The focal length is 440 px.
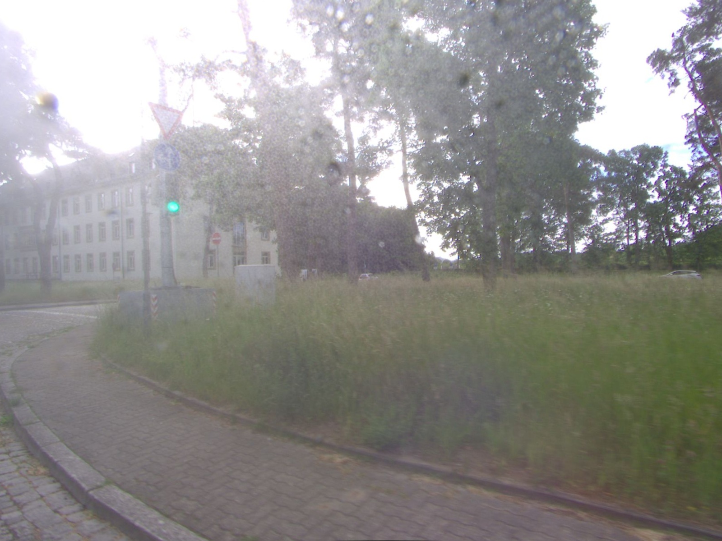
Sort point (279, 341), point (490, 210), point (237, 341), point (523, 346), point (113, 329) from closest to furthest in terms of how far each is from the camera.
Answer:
1. point (523, 346)
2. point (279, 341)
3. point (237, 341)
4. point (113, 329)
5. point (490, 210)

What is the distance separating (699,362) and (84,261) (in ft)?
217

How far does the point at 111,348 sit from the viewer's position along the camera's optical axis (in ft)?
26.1

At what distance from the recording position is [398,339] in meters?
4.45

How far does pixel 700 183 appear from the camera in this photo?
4449 cm

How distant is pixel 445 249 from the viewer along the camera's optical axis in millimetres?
21183

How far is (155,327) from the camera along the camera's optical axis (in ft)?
24.6

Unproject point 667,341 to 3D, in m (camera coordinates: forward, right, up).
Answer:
(3.12, 2.25, -0.50)

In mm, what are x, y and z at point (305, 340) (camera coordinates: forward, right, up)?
(4551, -559, -686)

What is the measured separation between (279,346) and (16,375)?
471 centimetres

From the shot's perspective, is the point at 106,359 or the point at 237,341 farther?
the point at 106,359

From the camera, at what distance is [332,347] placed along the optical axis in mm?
4963

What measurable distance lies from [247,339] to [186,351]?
1038mm

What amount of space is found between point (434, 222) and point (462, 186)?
247cm

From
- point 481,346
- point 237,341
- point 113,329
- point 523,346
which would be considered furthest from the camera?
point 113,329

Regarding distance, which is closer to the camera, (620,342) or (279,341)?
(620,342)

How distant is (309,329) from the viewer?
5371 millimetres

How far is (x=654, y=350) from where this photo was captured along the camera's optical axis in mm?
3128

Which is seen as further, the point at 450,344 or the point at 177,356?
the point at 177,356

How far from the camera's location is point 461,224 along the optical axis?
1965 centimetres

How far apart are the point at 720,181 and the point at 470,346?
47481mm

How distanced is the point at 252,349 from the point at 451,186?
59.3 ft

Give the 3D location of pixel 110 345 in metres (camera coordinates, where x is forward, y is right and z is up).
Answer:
(8.02, -4.38, -1.27)
